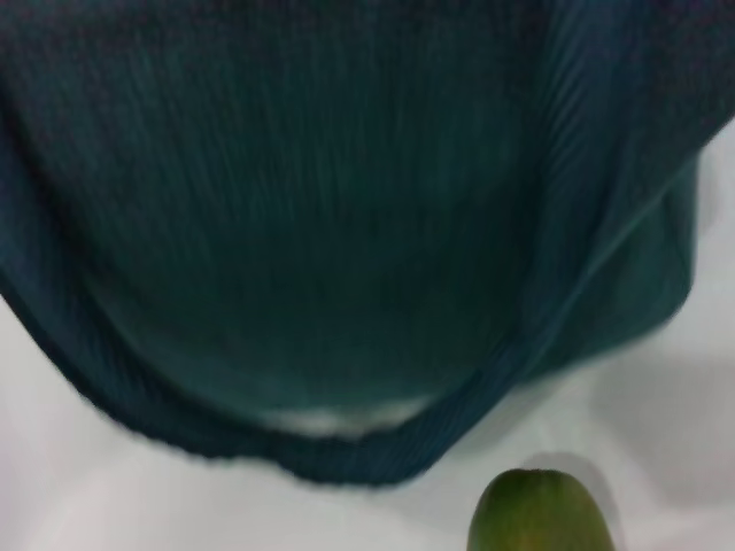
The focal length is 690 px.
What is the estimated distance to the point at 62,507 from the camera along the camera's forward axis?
31.6 cm

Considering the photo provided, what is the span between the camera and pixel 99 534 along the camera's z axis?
31.0 cm

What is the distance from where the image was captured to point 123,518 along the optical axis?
0.31 meters

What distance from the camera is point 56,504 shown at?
1.036ft

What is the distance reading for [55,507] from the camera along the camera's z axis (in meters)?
0.32
